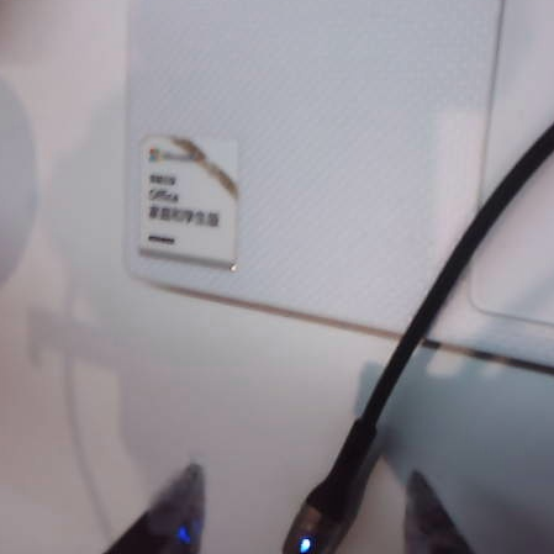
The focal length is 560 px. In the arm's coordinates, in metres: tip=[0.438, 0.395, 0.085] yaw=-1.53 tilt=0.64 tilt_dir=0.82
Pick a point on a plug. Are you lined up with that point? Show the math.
Plug: pixel (325, 518)
Going straight down, the gripper lands at: (383, 412)
Gap right in the image ≈ -0.012 m
Gap up in the image ≈ -0.027 m
Image right, in the arm's axes = (cos(yaw), sin(yaw)) = (cos(-1.53), sin(-1.53)) = (0.041, -0.999)
Image up, in the arm's axes = (-sin(yaw), cos(yaw)) = (0.999, 0.041)
Move = gap right × image right + gap up × image up = -0.012 × (0.041, -0.999) + (-0.027) × (0.999, 0.041) = (-0.027, 0.011) m
Goal = tip + move = (0.438, 0.395) + (-0.027, 0.011) = (0.411, 0.406) m
Length of the move = √((-0.027)² + 0.011²) = 0.029 m
Lined up (within 0.02 m)? 0.029 ≥ 0.02, so no
